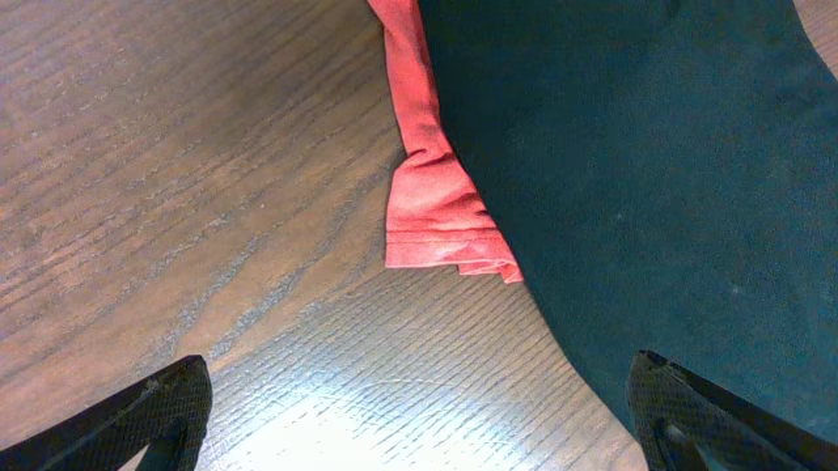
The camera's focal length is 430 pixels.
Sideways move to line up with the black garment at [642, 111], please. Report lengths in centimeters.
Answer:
right: 12.8 cm
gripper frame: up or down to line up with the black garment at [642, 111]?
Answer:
up
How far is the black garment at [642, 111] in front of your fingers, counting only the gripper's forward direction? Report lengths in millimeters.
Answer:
176 mm
